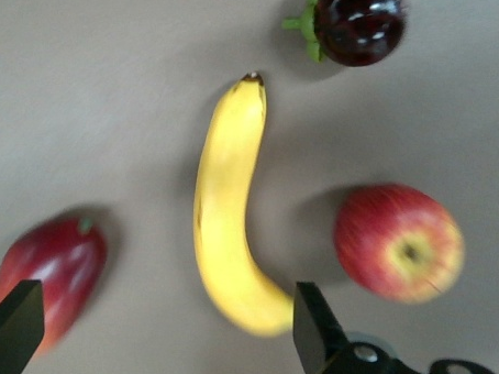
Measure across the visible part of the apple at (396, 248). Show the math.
Physical size ~ 7.0 cm
Endpoints: (381, 296), (416, 191)
Apparent size = sqrt((416 - 381)**2 + (296 - 191)**2) = 111 px
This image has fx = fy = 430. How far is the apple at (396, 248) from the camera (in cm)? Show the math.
Distance = focal length * physical size / apparent size = 430 * 7.0 / 111 = 27.1 cm
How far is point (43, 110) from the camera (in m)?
0.32
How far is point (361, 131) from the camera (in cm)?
31.0
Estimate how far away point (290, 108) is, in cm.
31.0
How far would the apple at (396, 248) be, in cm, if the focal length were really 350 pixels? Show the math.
Distance = focal length * physical size / apparent size = 350 * 7.0 / 111 = 22.1 cm
